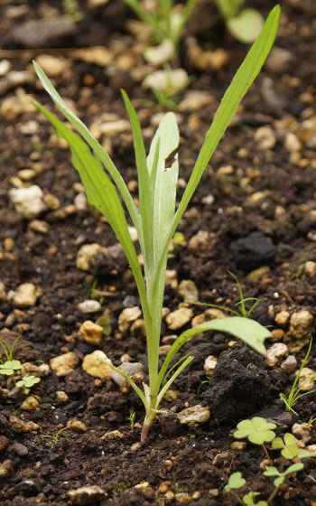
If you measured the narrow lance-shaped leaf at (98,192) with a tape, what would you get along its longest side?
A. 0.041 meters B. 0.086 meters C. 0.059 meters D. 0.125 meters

B.

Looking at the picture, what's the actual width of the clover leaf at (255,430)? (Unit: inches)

0.5 inches

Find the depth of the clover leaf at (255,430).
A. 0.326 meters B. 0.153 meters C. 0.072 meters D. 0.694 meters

A.

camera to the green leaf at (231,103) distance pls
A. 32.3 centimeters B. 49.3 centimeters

A.

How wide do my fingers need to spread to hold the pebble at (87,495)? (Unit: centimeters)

0.7 centimeters

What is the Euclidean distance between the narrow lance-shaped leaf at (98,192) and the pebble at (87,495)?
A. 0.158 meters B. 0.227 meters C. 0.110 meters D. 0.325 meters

C.

